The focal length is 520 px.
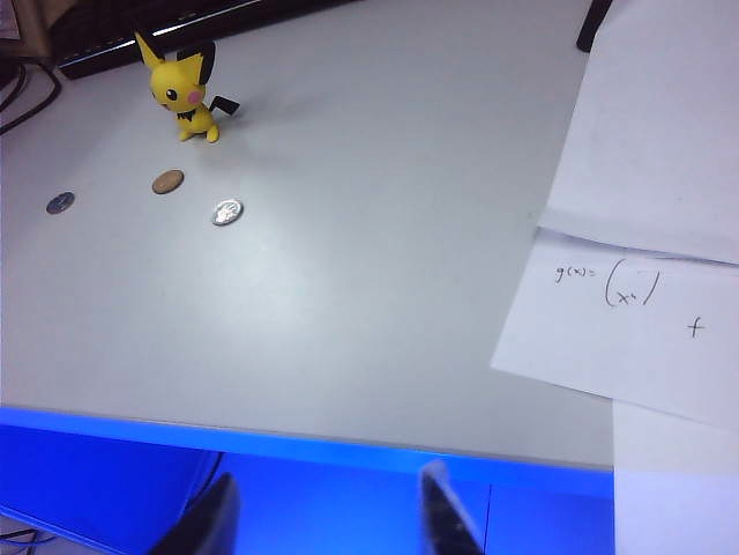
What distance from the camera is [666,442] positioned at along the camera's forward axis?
15.8 cm

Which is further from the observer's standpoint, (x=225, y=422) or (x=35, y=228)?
(x=35, y=228)

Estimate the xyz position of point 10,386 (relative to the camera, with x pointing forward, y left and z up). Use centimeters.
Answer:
(24.9, 17.3, -5.2)

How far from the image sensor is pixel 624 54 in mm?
280

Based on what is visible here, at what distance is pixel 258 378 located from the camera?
21.3cm

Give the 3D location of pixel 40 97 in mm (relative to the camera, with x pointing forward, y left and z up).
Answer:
(469, 298, 158)

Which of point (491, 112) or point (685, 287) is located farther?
point (491, 112)

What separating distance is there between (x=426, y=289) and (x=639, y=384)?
85 mm

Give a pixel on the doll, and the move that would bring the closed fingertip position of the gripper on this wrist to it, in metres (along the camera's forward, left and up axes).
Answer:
(185, 98), offset (0.217, 0.104, 0.142)

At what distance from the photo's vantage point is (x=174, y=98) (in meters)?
0.312

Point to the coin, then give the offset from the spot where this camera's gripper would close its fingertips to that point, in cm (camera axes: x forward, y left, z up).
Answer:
(169, 182), offset (22.8, 11.8, 9.5)

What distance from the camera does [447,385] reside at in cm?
18.9

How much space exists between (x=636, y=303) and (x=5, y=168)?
17.34 inches

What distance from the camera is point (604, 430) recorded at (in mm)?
165

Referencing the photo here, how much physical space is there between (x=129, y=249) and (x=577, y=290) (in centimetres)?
23.3

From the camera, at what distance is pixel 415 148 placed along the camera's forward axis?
28.0 cm

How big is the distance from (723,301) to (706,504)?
0.071 m

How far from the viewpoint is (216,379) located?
0.219 m
